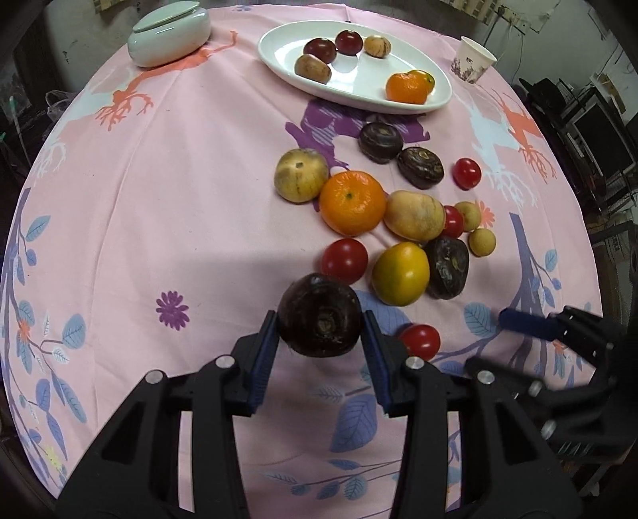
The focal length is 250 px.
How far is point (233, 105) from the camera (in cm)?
20.2
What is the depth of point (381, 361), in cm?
8.1
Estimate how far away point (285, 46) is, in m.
0.243
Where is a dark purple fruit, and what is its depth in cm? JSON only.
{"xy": [320, 315], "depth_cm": 10.8}
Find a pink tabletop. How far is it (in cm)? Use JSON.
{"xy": [160, 200], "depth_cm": 16.5}
